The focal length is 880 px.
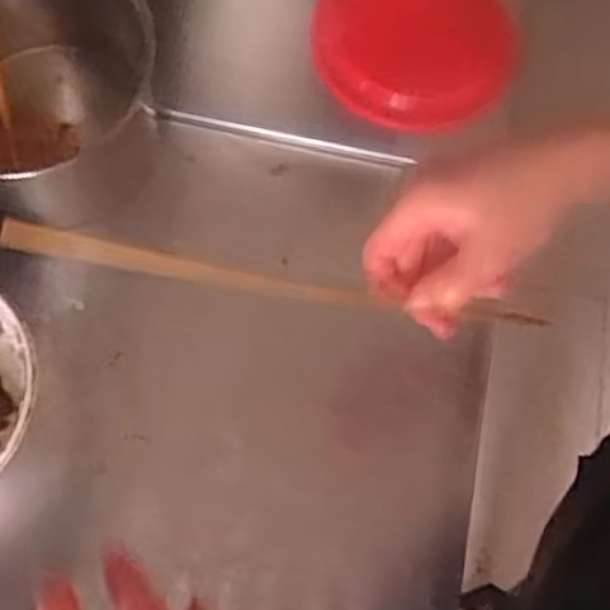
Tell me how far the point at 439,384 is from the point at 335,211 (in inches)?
6.12

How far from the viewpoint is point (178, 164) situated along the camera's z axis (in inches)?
25.98

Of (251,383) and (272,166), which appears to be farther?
(272,166)

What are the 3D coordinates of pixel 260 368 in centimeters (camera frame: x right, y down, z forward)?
(-3.1, 4.4, 60.8)

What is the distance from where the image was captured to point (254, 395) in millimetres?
601

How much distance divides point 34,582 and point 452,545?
0.885 feet

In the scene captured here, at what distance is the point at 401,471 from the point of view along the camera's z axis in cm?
59.2

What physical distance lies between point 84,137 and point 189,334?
7.05 inches

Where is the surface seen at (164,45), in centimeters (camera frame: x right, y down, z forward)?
(-12.2, -22.5, 75.5)

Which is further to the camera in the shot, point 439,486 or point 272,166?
point 272,166

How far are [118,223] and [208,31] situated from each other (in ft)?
0.699

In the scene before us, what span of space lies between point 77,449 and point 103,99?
0.283m

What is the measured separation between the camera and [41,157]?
0.646 metres

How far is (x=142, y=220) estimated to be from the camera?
64.6cm

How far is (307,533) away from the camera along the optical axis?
0.565m

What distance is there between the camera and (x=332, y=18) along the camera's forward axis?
69.1 centimetres

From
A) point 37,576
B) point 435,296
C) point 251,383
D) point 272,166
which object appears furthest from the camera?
point 272,166

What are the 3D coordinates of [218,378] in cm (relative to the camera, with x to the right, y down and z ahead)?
(-5.9, 5.1, 60.1)

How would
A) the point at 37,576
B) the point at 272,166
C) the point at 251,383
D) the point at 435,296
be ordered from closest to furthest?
the point at 435,296, the point at 37,576, the point at 251,383, the point at 272,166

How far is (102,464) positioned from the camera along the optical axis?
57.1 cm

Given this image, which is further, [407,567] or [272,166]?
[272,166]

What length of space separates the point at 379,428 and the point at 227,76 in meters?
0.357

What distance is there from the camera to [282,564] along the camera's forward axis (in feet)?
1.822
